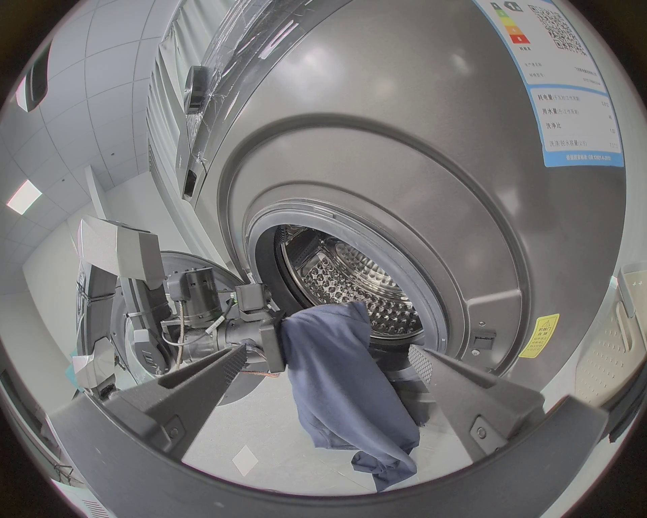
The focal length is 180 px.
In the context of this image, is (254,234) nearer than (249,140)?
No

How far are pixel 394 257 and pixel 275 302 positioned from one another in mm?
285

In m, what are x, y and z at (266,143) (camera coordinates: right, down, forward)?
(-0.050, -0.100, 0.132)

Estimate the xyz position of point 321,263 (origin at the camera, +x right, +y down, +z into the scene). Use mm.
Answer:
(-9, 17, 592)

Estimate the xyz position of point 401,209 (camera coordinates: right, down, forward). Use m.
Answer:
(0.050, -0.032, 0.105)

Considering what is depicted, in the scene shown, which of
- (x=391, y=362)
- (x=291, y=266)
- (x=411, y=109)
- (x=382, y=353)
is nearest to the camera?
(x=411, y=109)

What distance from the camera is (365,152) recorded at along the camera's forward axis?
0.095 meters

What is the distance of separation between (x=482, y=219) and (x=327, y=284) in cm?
50.6

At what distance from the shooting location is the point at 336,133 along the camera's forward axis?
0.096 m

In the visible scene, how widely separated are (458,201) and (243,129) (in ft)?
0.575

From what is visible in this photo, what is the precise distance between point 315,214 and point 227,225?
21.1 centimetres

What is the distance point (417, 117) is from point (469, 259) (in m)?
0.089

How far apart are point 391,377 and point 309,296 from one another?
24.6 cm

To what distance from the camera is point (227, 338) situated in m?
0.178

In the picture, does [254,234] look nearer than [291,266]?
Yes

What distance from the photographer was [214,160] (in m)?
0.178

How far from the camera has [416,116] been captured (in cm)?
6.4

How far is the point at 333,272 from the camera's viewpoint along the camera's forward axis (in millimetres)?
589

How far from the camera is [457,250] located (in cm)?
9.5

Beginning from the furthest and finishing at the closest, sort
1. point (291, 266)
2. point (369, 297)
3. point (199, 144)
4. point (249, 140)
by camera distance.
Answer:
1. point (369, 297)
2. point (291, 266)
3. point (199, 144)
4. point (249, 140)

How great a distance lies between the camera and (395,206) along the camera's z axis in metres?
0.107

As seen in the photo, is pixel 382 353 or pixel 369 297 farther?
pixel 369 297

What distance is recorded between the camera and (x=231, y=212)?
0.815 ft
